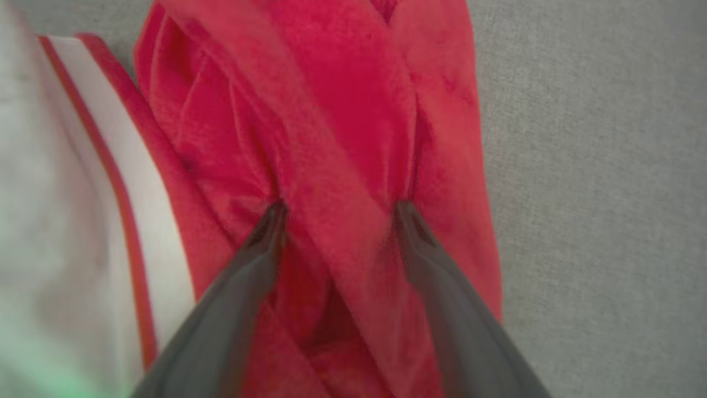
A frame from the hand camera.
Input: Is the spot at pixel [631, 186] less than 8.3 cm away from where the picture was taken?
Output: No.
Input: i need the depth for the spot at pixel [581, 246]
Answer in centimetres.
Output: Its depth is about 12.1 cm.
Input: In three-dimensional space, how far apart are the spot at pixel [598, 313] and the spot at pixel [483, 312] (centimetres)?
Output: Approximately 10.7 cm.
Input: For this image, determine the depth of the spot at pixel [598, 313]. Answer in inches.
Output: Around 4.7 in.
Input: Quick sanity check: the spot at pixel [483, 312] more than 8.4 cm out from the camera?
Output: No.
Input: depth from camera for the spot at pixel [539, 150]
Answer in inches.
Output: It's 4.8 in away.
